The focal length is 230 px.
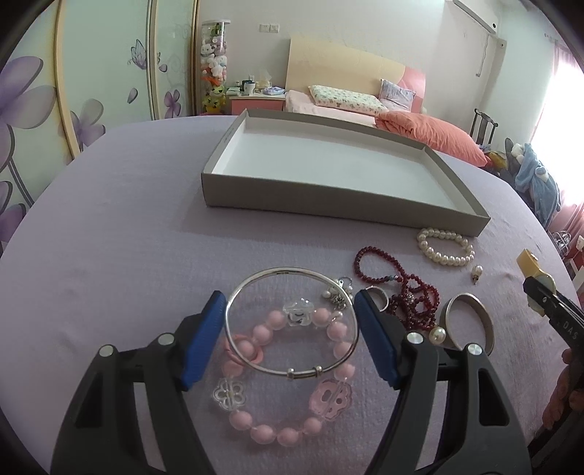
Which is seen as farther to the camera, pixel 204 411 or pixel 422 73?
pixel 422 73

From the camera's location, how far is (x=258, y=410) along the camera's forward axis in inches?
3.69

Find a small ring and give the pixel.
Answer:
[380,299]

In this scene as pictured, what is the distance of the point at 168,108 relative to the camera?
4.083 ft

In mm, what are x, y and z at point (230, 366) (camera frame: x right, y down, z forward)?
(-33, 68, 103)

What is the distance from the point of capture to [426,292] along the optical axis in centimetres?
15.4

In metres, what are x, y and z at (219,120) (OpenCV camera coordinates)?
(-0.131, -0.217, 0.357)

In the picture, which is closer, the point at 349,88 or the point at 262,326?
the point at 262,326

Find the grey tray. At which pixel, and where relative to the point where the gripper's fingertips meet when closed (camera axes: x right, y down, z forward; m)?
(329,202), offset (0.033, -0.065, 0.058)

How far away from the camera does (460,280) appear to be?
6.74 inches

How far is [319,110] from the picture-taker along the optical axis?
1448 millimetres

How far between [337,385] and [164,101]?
1.743 metres

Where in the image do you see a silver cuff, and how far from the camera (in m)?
[471, 323], 0.139 m

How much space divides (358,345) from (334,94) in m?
1.927

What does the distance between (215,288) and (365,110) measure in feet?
6.241

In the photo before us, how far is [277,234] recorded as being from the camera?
182 millimetres

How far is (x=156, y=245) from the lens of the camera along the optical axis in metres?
0.158

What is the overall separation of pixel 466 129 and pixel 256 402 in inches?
138.85

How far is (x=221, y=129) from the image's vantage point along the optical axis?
32.7 centimetres

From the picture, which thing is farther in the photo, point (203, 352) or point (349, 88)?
point (349, 88)

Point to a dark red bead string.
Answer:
[405, 288]

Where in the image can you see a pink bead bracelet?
(284, 369)

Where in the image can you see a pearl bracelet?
[445,247]
